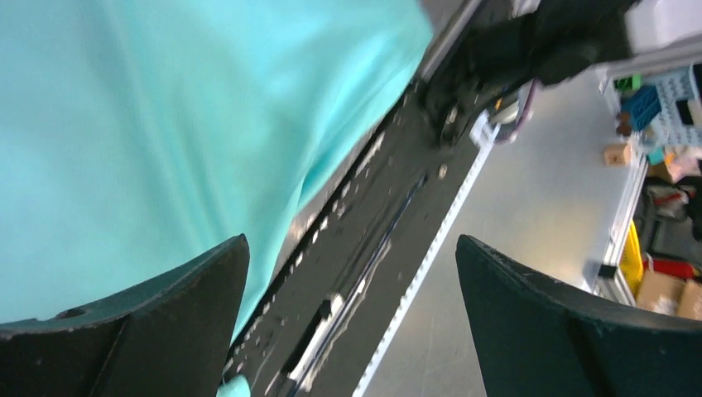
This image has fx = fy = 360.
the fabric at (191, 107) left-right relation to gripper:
left
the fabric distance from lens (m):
0.216
